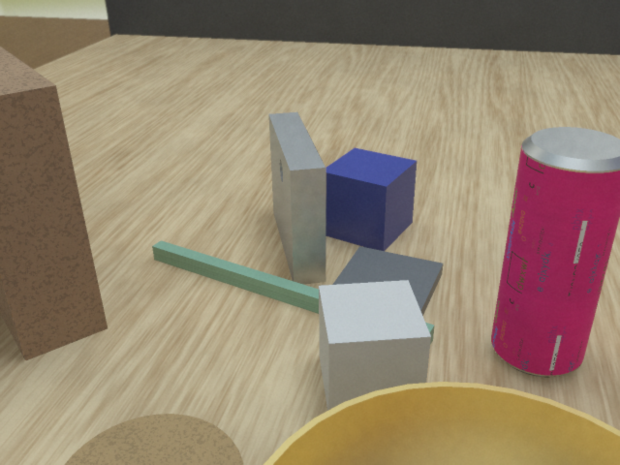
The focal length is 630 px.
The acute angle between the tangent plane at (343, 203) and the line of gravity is 0 deg.
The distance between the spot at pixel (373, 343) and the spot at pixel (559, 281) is 10 centimetres.
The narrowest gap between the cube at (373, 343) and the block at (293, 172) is 8 centimetres.
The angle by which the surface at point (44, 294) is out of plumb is 0 deg.
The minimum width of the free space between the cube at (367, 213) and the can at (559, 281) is 12 centimetres.
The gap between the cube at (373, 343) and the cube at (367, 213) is 12 centimetres.
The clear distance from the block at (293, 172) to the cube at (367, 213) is 1 centimetre.
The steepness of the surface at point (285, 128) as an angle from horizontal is 0 deg.
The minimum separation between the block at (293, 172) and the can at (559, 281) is 12 centimetres.
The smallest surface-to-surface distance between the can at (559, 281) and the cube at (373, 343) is 5 centimetres.
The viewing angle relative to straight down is 61 deg.
